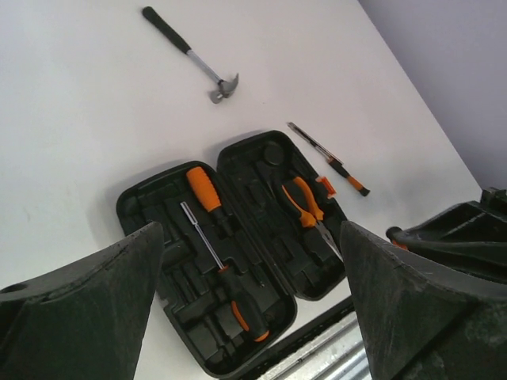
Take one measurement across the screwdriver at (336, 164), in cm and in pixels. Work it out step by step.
Physical size ~ 19.2 cm
Opposite edges: (291, 122), (367, 193)
Size in the image = sqrt((367 - 291)**2 + (193 - 122)**2) = 104 px
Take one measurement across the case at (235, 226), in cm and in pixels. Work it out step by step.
Physical size ~ 24.5 cm
Opposite edges: (203, 163), (287, 327)
Size in the image = sqrt((287 - 203)**2 + (327 - 163)**2) = 184 px
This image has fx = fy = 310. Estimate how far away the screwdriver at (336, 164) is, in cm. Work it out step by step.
Depth = focal length * physical size / size in the image = 310 * 19.2 / 104 = 57.2 cm
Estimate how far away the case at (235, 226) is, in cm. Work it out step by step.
Depth = focal length * physical size / size in the image = 310 * 24.5 / 184 = 41.3 cm
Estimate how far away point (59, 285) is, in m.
0.08
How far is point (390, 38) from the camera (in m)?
0.86
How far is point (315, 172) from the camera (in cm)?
50.4
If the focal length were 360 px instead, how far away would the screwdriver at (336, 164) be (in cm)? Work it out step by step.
Depth = focal length * physical size / size in the image = 360 * 19.2 / 104 = 66.5 cm
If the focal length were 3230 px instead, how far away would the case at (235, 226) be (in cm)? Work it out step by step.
Depth = focal length * physical size / size in the image = 3230 * 24.5 / 184 = 430.1 cm
